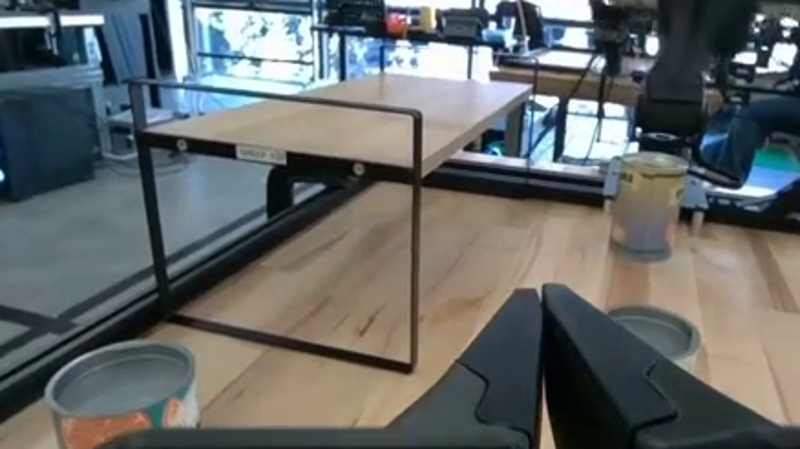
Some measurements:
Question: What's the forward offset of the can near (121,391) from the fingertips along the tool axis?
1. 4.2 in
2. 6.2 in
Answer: 2

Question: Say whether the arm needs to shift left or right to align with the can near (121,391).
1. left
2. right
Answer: 1

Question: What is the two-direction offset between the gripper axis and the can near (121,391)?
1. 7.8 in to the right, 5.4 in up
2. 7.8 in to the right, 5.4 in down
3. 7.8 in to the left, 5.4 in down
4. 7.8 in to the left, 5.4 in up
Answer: 3

